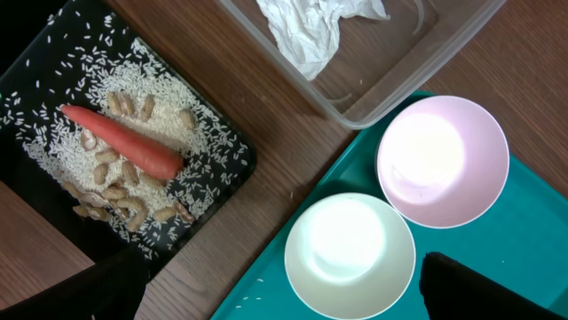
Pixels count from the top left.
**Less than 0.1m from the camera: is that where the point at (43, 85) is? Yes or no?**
No

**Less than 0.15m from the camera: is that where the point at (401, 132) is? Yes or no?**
No

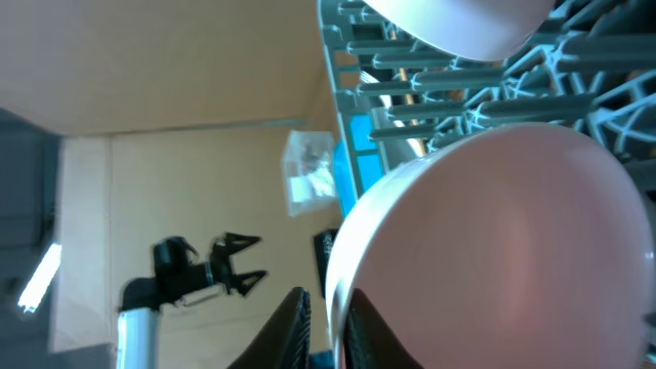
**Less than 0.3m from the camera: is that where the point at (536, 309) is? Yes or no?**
Yes

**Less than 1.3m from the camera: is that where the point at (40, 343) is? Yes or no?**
No

